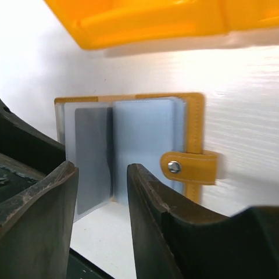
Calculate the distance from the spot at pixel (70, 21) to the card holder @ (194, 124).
About 4.8 inches.
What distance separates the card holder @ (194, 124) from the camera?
About 7.7 inches.
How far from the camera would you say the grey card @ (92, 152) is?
About 8.3 inches.
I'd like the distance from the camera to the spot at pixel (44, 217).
About 3.3 inches.
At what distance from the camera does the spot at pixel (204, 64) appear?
About 7.4 inches.
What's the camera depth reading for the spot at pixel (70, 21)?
About 7.3 inches.
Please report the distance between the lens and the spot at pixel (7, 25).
About 13.0 inches.
